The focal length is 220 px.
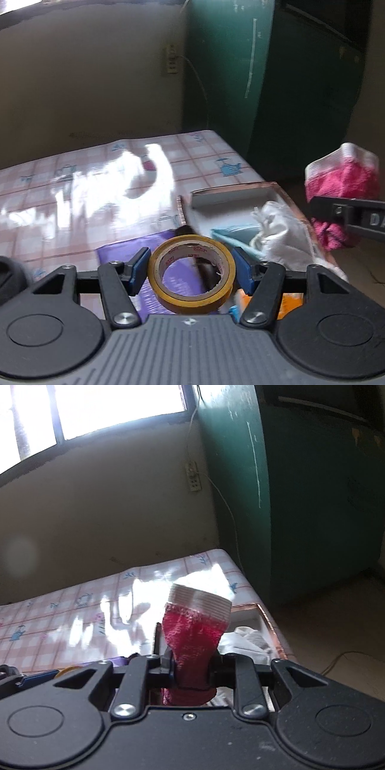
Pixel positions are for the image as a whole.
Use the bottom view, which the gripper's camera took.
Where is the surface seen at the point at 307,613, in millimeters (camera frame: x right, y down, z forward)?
(529, 158, 907)

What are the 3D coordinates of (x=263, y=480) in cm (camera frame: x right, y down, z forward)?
(22.2, -30.6, 61.9)

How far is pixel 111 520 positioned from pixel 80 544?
8.75 inches

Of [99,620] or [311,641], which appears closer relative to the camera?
[99,620]

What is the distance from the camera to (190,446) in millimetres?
1003

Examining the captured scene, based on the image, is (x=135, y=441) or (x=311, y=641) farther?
(x=135, y=441)

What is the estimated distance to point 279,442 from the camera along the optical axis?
52.8 centimetres

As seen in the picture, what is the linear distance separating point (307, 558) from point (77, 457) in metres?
1.149

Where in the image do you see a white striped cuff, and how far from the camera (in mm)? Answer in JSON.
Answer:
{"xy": [200, 602], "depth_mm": 103}

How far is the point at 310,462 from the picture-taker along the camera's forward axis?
57.4 cm

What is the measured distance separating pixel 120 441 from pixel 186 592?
111.3cm

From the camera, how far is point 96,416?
0.828 meters

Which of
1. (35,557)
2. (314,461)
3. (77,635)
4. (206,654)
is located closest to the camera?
(206,654)

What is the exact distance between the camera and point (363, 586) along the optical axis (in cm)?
95.7

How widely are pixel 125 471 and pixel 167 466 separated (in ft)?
0.693

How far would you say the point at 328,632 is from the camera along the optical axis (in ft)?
2.612

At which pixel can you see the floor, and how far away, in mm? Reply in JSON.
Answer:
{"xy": [366, 657], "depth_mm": 638}

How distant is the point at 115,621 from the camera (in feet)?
1.506

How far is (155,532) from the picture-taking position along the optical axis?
118.8cm
